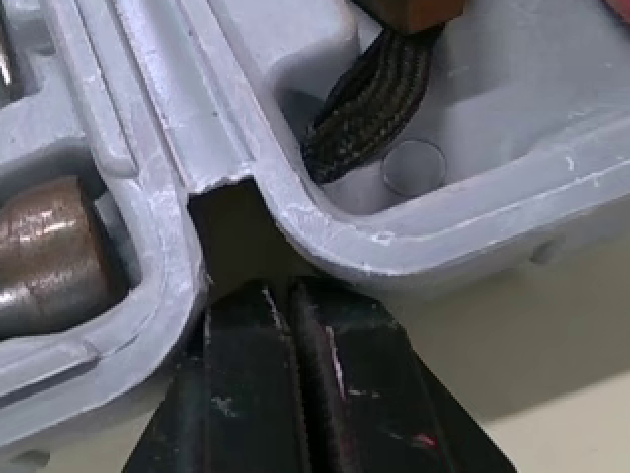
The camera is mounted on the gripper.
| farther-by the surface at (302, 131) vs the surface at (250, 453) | 0.040 meters. |
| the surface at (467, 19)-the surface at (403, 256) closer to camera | The surface at (403, 256). |
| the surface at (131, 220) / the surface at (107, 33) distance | 0.028 meters. |
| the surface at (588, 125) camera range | 0.096 meters. |
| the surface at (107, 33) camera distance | 0.101 meters. |
